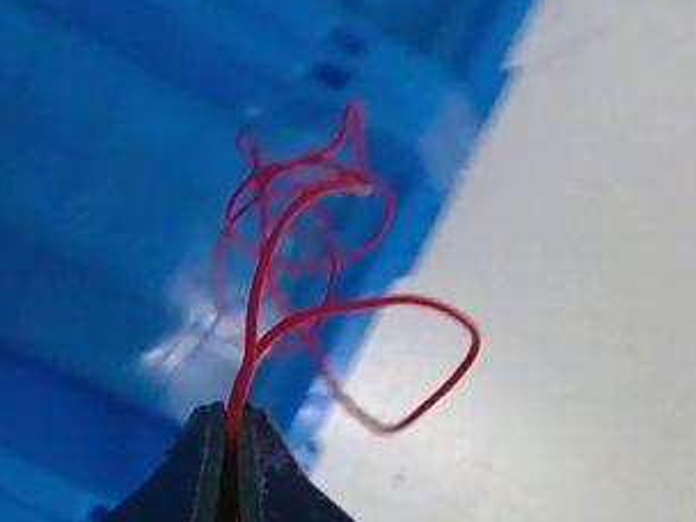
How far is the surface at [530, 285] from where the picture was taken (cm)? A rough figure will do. 39 cm.
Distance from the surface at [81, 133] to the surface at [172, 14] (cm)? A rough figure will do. 11 cm.
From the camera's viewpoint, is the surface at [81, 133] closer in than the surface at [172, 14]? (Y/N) N.
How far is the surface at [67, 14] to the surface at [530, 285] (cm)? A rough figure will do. 22 cm.
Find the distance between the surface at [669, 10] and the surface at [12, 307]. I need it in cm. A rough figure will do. 30 cm.
